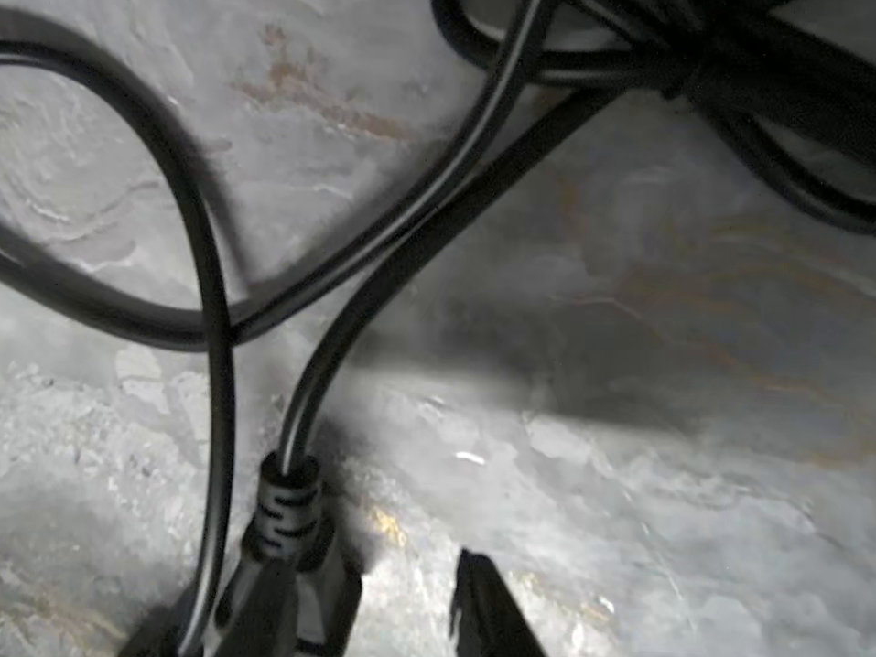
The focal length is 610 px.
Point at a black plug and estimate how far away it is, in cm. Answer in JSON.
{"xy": [290, 532], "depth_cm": 11.8}
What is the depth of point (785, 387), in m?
0.109
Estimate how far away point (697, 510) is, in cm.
11.5
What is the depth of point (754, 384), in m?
0.110
